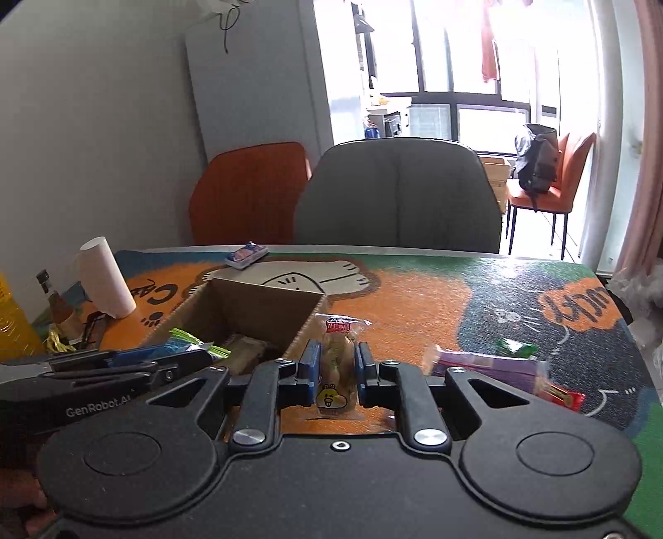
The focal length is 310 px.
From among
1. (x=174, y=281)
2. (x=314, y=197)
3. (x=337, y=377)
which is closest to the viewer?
(x=337, y=377)

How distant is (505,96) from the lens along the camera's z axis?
2358 mm

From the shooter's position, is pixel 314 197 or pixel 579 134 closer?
pixel 314 197

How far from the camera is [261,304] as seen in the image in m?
0.324

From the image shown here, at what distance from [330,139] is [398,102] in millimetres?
2151

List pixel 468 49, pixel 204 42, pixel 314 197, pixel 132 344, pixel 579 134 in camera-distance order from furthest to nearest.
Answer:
1. pixel 468 49
2. pixel 579 134
3. pixel 204 42
4. pixel 314 197
5. pixel 132 344

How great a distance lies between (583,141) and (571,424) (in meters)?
1.918

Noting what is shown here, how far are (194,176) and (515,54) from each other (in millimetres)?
3021

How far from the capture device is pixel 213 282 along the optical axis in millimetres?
341

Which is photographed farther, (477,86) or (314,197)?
(477,86)

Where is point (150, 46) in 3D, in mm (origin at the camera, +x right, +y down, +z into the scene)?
(-665, -799, 700)

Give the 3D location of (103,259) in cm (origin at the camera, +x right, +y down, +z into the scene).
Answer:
(-39.9, -2.6, 41.0)

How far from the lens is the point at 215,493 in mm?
40

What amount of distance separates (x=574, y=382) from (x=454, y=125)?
10.061 ft

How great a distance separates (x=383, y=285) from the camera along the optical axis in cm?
46.3

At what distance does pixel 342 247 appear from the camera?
1.908 feet

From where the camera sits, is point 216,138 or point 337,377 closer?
point 337,377

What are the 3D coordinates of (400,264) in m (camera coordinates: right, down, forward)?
(0.099, -0.018, 0.511)

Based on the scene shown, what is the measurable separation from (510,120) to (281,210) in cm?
279.0

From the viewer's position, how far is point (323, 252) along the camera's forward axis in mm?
577

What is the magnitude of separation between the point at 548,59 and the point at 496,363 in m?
3.001

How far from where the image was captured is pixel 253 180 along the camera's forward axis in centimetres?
94.4

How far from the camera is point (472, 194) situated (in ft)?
2.013
